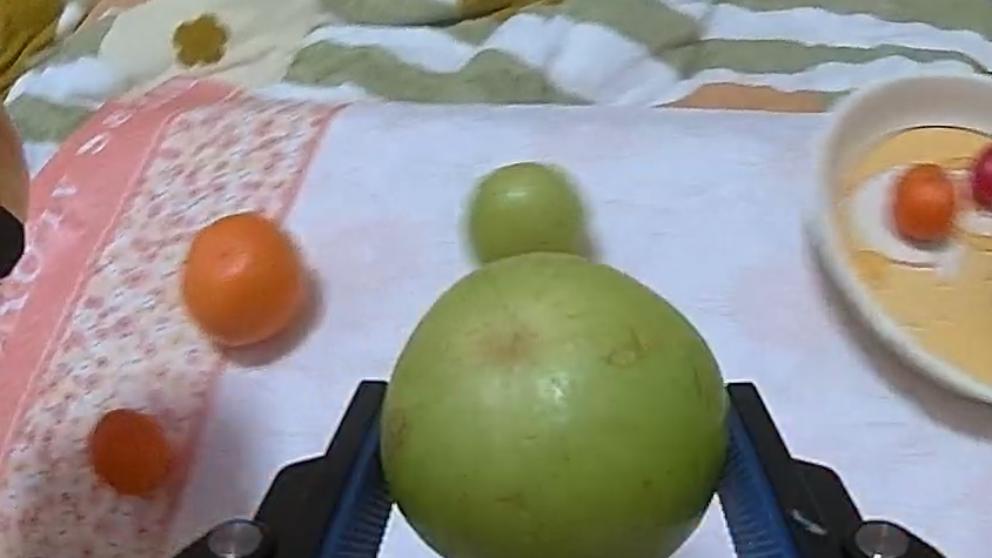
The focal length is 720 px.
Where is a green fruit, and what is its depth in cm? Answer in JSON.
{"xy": [551, 423], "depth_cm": 8.9}
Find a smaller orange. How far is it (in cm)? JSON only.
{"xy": [245, 280], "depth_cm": 27.9}
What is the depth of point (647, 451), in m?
0.090
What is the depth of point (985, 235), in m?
0.314
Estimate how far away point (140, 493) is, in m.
0.261
